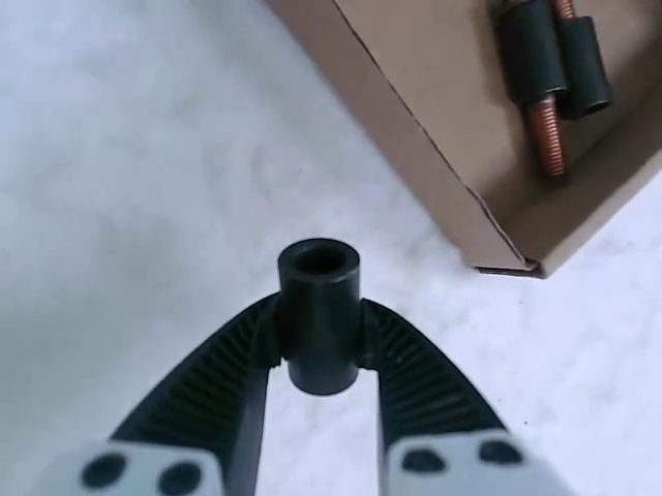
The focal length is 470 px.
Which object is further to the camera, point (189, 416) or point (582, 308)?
point (582, 308)

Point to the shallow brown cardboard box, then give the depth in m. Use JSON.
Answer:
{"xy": [414, 156], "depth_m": 0.167}

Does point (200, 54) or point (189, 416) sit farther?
point (200, 54)

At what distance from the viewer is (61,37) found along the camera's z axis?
0.16 metres

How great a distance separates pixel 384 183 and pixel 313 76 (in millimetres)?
49

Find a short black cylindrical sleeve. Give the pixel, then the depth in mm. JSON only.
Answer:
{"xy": [319, 283], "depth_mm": 110}

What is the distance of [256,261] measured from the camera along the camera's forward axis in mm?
169

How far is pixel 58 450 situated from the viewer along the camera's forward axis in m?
0.15

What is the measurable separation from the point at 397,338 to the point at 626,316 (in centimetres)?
14.4

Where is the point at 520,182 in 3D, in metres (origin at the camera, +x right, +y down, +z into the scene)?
(0.076, -0.028, 0.196)

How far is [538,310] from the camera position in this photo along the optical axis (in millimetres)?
194

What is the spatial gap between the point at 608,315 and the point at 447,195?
0.10 metres

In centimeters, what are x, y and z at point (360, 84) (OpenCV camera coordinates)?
(0.8, -5.8, 16.5)

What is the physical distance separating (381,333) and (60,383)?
0.11m

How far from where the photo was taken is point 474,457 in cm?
7.8

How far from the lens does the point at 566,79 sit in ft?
0.62

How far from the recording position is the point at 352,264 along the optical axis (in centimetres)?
11.6

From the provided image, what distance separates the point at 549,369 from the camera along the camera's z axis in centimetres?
19.3

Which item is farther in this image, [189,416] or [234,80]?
[234,80]
